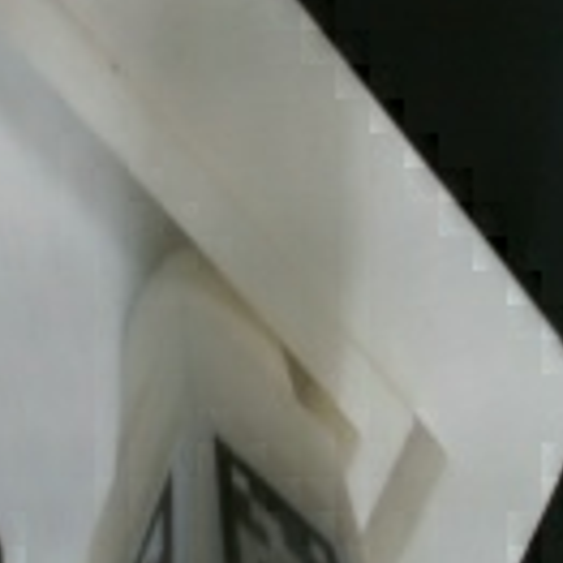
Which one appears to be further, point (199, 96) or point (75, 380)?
point (75, 380)

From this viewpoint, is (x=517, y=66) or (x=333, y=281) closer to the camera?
(x=333, y=281)

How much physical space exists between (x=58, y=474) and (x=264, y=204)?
6.2 centimetres

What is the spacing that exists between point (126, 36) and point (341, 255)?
0.040 metres

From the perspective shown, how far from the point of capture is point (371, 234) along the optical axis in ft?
0.371

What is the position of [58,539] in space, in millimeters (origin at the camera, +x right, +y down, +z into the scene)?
(-48, 31, 144)

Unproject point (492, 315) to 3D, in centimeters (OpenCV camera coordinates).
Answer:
(3.6, 0.3, 12.0)

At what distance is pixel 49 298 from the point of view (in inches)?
5.22

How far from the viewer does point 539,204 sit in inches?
5.79

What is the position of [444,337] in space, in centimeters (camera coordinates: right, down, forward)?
(2.8, 0.5, 11.9)

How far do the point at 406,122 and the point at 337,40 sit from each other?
0.057ft

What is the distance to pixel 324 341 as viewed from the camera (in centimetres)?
11.5

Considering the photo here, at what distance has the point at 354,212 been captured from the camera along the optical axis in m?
0.112

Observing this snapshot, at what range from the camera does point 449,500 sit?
0.415 ft

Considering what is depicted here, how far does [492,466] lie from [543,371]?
0.013 metres

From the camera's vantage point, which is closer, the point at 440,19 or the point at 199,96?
the point at 199,96

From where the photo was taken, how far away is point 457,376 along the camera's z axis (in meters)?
0.121

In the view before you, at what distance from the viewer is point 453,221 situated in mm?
115

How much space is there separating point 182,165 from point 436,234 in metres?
0.043

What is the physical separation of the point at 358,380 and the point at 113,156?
0.052m

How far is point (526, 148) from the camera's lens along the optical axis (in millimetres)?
144
